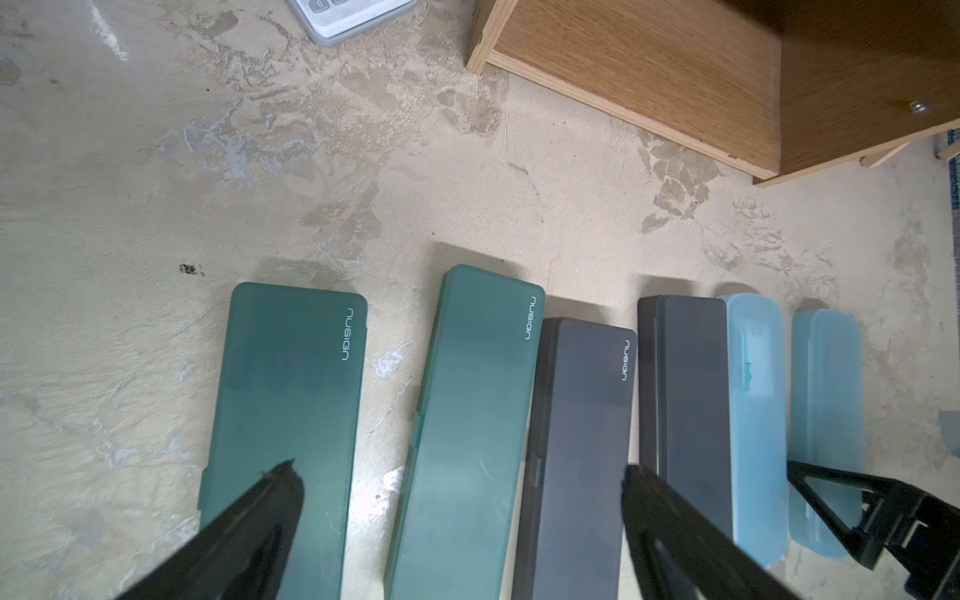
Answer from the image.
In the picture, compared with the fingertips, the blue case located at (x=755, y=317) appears higher.
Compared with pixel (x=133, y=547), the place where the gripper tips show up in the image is higher.
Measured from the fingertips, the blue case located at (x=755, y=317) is 328 millimeters away.
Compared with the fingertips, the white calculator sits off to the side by 78 millimeters to the left.
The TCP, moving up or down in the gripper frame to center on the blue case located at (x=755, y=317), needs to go 65 millimeters down.
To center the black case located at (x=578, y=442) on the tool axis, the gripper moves 75 millimeters to the right and 97 millimeters down.
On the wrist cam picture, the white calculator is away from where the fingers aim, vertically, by 134 millimeters up.
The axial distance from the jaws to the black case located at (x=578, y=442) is 95 millimeters.
